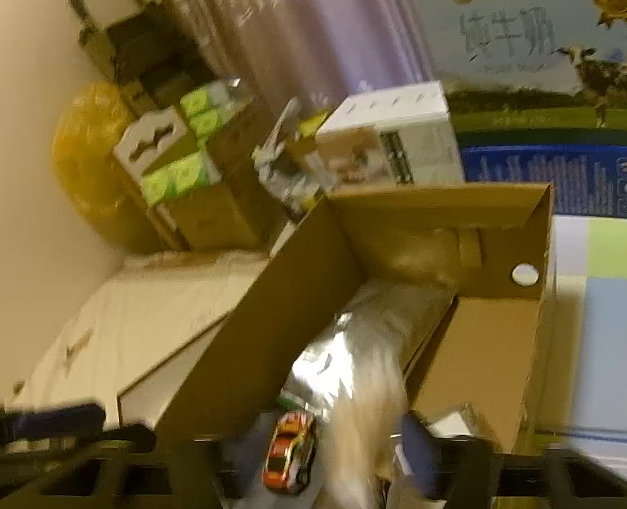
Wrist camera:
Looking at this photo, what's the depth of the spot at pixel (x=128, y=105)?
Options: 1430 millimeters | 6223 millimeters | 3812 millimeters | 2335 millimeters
1430 millimeters
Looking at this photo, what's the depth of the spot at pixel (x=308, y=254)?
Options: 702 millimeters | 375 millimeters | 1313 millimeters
375 millimeters
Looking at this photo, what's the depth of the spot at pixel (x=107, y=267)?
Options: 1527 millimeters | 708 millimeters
1527 millimeters
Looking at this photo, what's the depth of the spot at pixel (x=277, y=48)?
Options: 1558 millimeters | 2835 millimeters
1558 millimeters
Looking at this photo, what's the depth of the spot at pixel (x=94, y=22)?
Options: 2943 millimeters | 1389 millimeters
1389 millimeters
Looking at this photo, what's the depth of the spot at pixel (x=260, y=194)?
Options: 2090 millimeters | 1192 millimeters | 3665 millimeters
1192 millimeters
